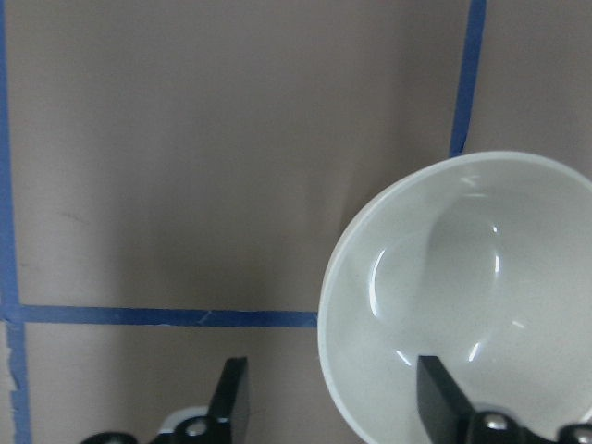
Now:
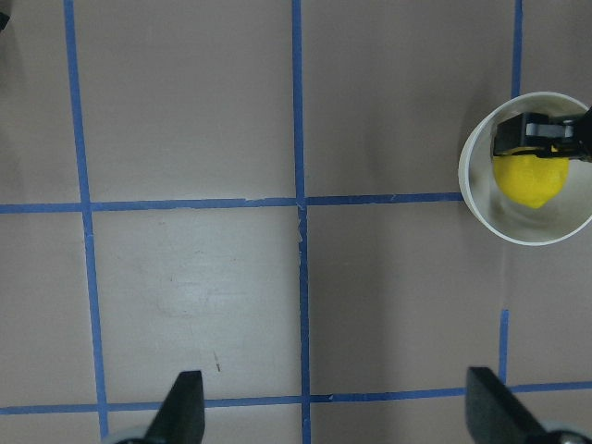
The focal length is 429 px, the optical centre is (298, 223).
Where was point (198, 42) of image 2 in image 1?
out of view
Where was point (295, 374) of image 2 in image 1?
out of view
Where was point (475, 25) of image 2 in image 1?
[404, 27]
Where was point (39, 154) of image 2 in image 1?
out of view
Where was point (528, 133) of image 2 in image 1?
moved
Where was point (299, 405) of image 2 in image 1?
out of view
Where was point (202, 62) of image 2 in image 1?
out of view
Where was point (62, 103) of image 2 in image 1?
out of view
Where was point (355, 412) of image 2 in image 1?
out of view
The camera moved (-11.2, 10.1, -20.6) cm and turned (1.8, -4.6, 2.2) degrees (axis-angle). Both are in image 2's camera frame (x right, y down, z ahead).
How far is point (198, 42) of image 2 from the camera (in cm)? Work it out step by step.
Same point in image 1: out of view, so can't triangulate
Depth ≈ 45.8 cm
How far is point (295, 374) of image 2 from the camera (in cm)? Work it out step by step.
Same point in image 1: out of view, so can't triangulate
Depth ≈ 51.1 cm
